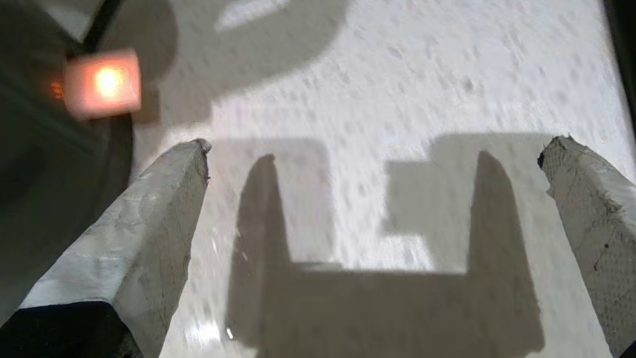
Operator: What's the range from the camera to the point at column 292, row 185, in cm? Number only.
Robot: 17
Operator: What's the 3D distance the point at column 388, row 255 to the point at column 220, row 192, in cm? Number only.
Robot: 7
Operator: Now find how far the point at column 292, row 185 is from the point at column 592, row 141. [cm] Number only.
Robot: 11
